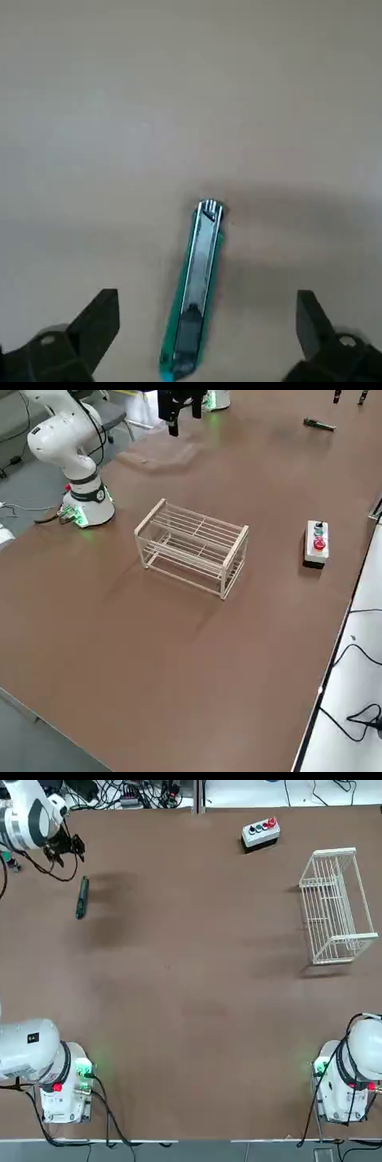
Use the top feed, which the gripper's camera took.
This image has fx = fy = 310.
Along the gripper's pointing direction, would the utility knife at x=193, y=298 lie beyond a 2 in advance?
yep
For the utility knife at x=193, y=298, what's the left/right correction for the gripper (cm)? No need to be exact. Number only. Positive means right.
-2
